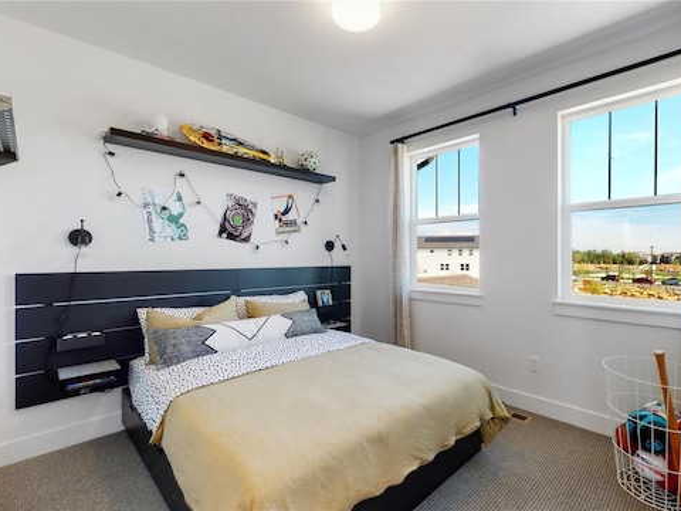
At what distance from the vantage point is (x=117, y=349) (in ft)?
8.63

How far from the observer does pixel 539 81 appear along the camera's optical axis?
8.49ft

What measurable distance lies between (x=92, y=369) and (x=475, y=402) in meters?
2.42

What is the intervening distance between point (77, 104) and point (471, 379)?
10.2ft

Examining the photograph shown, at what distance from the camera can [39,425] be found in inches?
96.2

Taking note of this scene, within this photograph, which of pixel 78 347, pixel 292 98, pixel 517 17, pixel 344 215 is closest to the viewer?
pixel 517 17

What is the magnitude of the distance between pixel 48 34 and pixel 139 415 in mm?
2477

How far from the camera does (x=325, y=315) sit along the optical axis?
12.5 feet

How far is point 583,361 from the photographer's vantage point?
92.8 inches

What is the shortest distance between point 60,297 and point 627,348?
3731mm

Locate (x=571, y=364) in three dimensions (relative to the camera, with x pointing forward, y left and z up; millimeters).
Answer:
(2424, -1710, -802)

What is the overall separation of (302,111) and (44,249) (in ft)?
7.62

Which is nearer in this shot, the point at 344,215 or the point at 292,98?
the point at 292,98

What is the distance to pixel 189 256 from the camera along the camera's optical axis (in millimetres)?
3019

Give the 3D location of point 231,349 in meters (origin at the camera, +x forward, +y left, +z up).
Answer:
(2.45, 0.71, -0.63)

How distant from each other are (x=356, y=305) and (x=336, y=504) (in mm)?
2870

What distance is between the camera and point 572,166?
99.4 inches

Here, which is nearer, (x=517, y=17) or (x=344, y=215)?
(x=517, y=17)

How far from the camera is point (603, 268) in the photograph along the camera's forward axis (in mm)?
2364

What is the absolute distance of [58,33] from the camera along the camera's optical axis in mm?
2496

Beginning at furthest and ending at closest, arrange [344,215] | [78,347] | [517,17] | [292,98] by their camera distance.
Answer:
[344,215]
[292,98]
[78,347]
[517,17]

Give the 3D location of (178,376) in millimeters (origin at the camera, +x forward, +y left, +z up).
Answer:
(2039, 875, -666)

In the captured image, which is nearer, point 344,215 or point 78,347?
point 78,347
